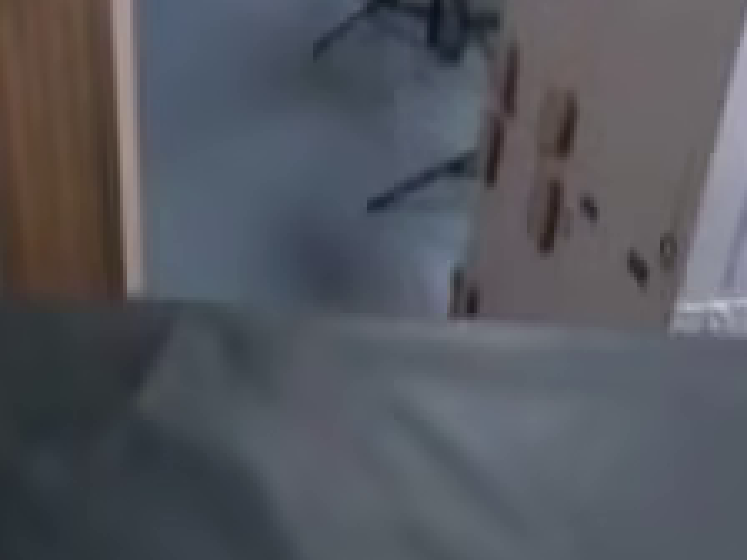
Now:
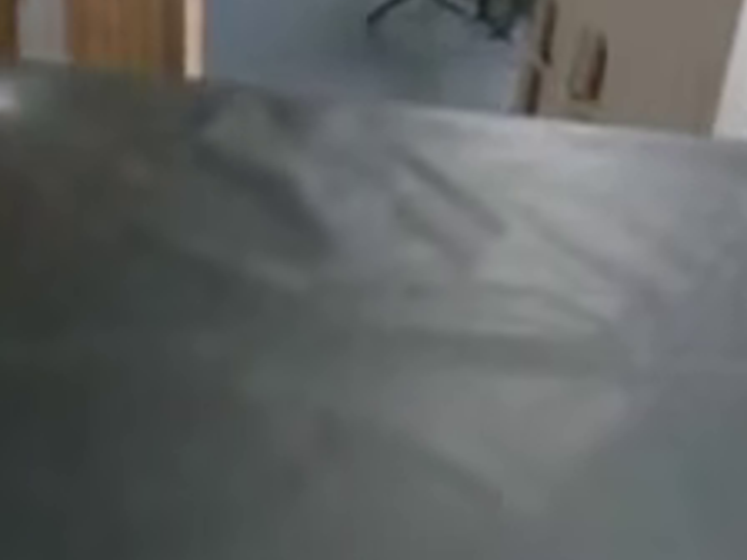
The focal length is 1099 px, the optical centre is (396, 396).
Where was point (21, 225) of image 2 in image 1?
out of view
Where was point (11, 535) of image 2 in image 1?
out of view
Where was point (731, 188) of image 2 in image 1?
out of view
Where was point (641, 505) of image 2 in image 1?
out of view
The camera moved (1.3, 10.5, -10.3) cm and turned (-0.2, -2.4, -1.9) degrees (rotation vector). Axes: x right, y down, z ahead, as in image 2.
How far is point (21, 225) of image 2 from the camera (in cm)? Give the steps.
Match in image 1: out of view, so can't triangulate
Depth ≈ 37.3 cm
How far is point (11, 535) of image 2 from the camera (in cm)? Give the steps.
Match in image 1: out of view, so can't triangulate
Depth ≈ 25.7 cm
